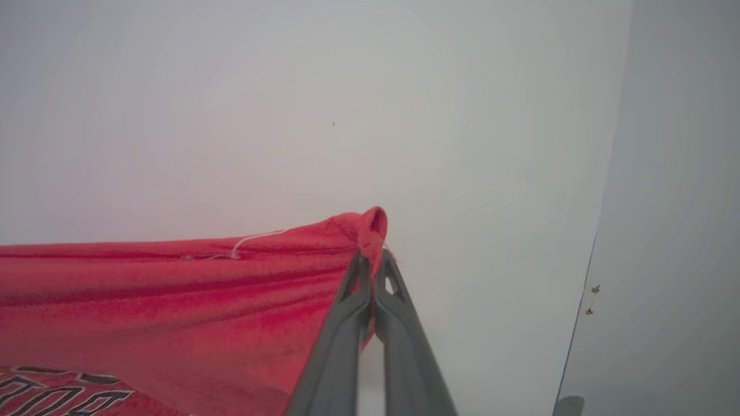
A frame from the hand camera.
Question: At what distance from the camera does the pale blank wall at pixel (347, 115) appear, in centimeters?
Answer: Looks like 30.9 centimeters.

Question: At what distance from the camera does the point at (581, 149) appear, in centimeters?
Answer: Looks like 31.2 centimeters.

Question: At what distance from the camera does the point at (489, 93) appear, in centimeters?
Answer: Looks like 29.9 centimeters.

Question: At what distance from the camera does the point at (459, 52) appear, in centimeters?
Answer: Looks like 28.9 centimeters.

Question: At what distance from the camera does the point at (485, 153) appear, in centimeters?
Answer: Looks like 31.9 centimeters.

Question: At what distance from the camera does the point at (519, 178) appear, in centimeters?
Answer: Looks like 32.6 centimeters.

